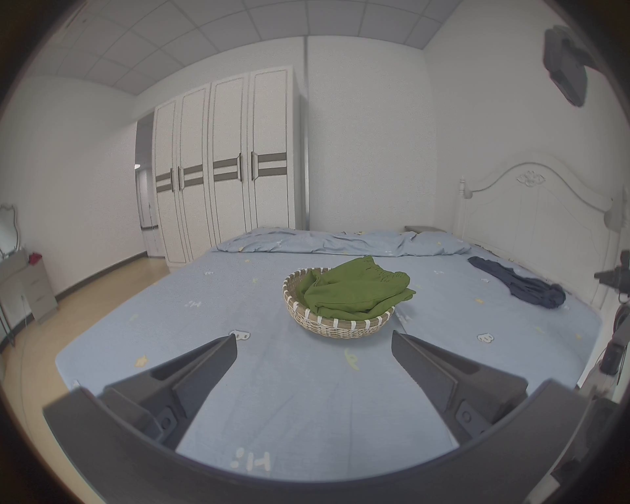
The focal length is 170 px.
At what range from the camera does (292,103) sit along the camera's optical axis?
1119 millimetres

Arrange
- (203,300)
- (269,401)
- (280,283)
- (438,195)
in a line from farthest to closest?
(438,195)
(280,283)
(203,300)
(269,401)

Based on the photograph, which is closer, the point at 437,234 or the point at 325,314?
the point at 325,314

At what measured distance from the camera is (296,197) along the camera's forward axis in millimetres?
1469

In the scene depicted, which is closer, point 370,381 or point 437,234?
point 370,381

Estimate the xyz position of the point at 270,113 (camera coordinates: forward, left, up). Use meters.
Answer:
(1.149, 0.372, 1.161)

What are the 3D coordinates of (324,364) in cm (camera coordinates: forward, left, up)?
(28.2, -1.8, -21.0)

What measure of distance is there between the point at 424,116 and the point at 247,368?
8.526ft

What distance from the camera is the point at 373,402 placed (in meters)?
0.204

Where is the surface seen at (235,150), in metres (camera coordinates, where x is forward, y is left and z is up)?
(1.257, 0.684, 0.880)

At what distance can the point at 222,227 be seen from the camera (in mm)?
1483

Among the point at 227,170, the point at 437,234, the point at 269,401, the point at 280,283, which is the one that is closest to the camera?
the point at 269,401

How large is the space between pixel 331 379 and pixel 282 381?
0.085 meters

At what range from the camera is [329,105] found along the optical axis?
1512 millimetres

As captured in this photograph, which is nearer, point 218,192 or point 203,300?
point 203,300

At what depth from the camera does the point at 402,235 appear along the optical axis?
40.45 inches

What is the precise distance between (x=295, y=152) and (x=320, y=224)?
33.47 inches

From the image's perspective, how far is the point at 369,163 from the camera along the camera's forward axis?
67.10 inches

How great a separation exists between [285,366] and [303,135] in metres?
2.011

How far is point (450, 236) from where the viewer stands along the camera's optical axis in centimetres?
101.5

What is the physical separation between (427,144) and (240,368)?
8.085 feet

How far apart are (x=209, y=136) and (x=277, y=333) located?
174.7cm

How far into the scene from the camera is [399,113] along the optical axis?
148.3 cm
